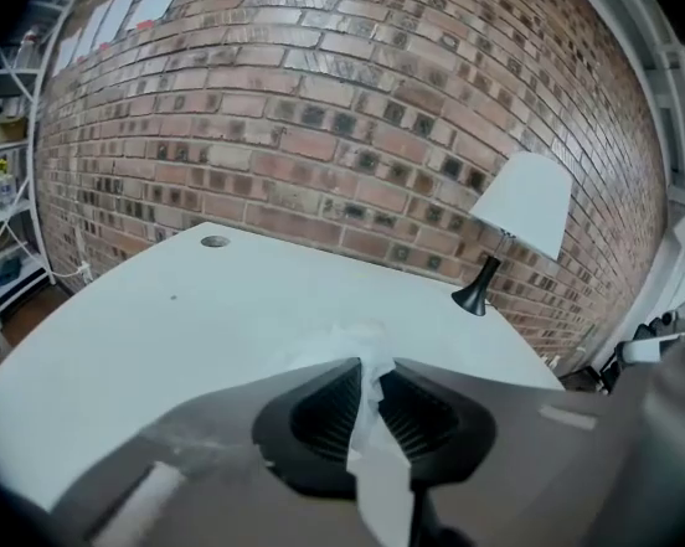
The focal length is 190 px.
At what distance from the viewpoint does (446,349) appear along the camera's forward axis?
0.840 ft

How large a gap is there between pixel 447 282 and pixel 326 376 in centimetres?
52.2

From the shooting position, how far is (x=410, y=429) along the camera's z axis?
0.243 ft

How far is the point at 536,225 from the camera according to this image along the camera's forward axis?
0.22 m

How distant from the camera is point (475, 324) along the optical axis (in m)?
0.34

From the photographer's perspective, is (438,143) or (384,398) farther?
(438,143)

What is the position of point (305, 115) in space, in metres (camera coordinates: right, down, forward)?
(-0.086, -0.332, 0.324)

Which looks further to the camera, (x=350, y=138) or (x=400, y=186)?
(x=400, y=186)

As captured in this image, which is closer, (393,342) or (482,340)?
(393,342)

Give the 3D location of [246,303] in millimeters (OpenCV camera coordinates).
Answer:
(-131, 41, 244)

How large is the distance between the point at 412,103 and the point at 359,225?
0.31 metres

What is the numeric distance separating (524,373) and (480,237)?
1.183 feet

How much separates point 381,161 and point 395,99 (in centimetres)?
14.4

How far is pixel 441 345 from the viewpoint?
0.857 ft

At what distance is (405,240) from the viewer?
447 mm

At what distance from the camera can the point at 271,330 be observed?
217 mm

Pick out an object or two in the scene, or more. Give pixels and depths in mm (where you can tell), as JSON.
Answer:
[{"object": "white-shaded lamp", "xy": [523, 195], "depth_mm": 229}, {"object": "tissue", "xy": [340, 344]}, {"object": "brick wall", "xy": [334, 89], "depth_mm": 296}]

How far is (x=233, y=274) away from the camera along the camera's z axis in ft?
0.94
